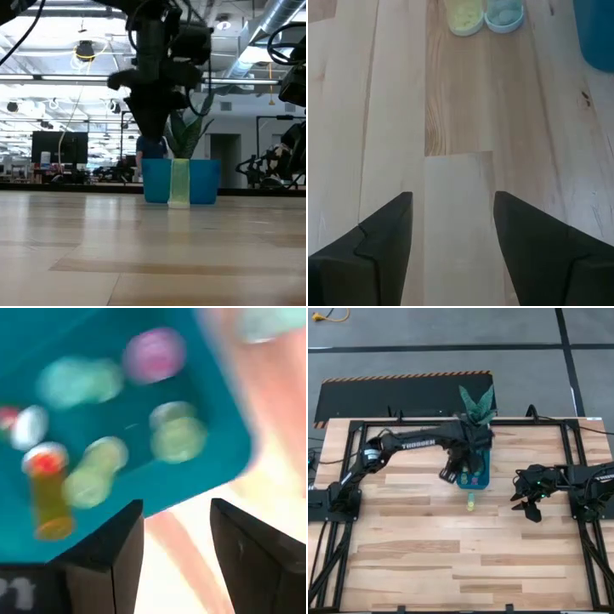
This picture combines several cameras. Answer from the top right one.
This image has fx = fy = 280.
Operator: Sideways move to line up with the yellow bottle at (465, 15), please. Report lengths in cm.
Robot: About 1.8 cm to the right, I think.
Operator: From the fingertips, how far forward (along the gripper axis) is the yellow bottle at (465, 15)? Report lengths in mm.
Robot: Around 144 mm to go.
